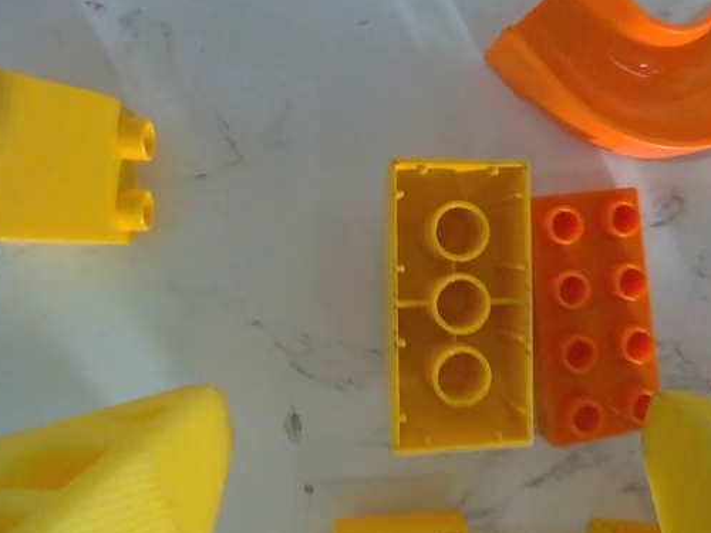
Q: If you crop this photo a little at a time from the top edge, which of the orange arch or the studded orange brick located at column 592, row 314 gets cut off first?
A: the orange arch
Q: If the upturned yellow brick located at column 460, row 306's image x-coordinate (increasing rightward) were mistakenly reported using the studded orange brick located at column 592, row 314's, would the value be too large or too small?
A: too large
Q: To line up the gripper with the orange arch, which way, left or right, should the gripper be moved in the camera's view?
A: right
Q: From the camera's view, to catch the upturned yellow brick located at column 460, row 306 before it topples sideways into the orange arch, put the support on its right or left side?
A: right
